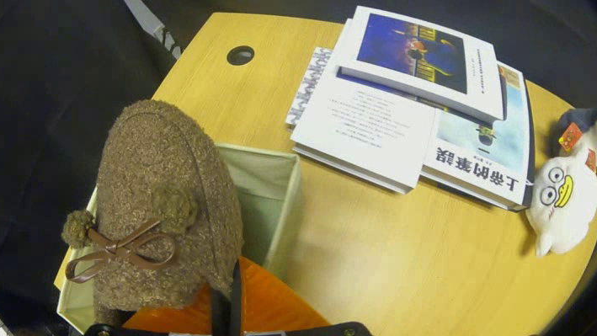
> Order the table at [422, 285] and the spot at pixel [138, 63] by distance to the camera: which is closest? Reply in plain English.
Out of the table at [422, 285] and the spot at pixel [138, 63], closest to the camera is the table at [422, 285].
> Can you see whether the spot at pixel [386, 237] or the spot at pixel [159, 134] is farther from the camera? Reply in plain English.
Out of the spot at pixel [386, 237] and the spot at pixel [159, 134], the one further from the camera is the spot at pixel [386, 237].
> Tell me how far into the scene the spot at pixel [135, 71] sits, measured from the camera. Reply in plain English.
In this image, the depth of the spot at pixel [135, 71] is roughly 678 millimeters.
